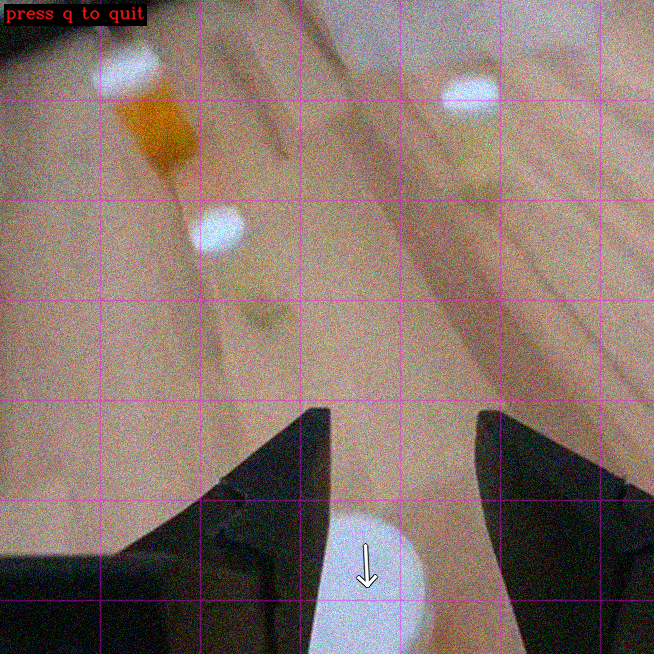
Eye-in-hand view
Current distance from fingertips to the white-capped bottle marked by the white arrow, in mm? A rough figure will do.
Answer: 69 mm
